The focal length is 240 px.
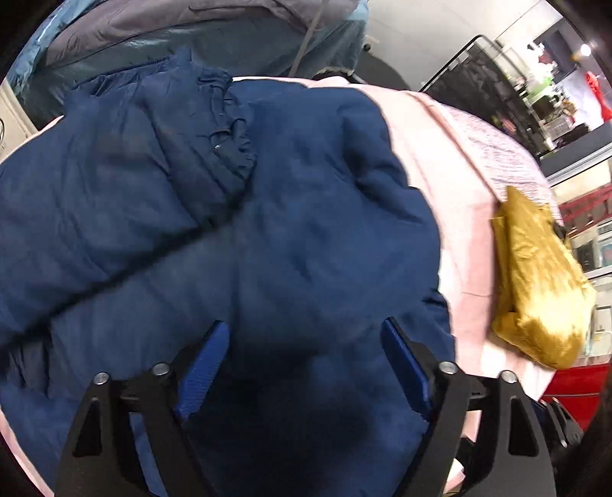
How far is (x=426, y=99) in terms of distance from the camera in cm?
36.3

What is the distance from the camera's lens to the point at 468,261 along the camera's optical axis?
0.921ft

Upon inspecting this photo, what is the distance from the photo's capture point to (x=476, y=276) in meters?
0.281

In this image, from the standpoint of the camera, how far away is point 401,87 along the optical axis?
732 millimetres

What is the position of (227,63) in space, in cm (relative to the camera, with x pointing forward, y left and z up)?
(50.7, 23.7, 59.6)

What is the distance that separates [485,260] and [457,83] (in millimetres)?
1015

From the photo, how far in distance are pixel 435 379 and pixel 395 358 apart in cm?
2.7

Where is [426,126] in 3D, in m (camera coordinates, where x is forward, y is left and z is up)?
(0.325, -0.212, 0.230)

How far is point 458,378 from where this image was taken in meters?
0.062

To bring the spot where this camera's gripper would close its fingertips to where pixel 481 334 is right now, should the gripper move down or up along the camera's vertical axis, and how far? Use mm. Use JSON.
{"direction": "down", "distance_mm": 78}

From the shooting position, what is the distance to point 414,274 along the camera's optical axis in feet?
0.630

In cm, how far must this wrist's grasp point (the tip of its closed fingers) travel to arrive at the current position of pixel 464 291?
25.6

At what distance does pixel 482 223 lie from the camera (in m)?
0.307

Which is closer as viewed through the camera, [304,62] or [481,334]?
[481,334]

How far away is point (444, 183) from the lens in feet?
0.976

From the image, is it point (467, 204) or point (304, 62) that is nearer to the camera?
point (467, 204)

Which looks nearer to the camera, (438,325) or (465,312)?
(438,325)

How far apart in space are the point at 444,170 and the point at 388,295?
0.259 m

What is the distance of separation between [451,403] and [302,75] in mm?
825

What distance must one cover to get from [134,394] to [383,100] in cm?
45.3

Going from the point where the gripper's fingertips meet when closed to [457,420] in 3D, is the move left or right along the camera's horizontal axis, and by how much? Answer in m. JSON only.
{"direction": "right", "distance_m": 0.045}

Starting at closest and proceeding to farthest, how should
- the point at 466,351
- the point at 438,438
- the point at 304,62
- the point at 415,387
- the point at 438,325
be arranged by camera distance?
1. the point at 438,438
2. the point at 415,387
3. the point at 438,325
4. the point at 466,351
5. the point at 304,62

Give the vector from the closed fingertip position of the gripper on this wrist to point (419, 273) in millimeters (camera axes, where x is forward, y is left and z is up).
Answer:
(63, -103, 20)

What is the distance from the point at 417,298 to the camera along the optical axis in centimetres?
18.5

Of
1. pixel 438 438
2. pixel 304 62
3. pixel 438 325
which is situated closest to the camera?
pixel 438 438

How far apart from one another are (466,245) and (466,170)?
14.7 cm

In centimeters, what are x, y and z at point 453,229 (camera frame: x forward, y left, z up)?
(28.2, -20.8, 3.9)
